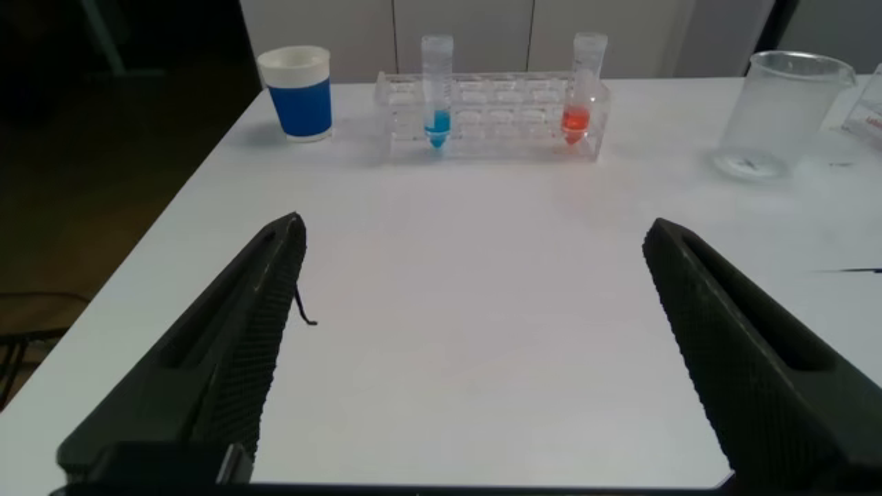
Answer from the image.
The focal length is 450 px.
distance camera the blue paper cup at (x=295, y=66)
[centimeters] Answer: ~46.1cm
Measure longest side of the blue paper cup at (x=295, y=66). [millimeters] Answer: ~106mm
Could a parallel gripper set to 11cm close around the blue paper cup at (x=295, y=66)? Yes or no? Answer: Yes
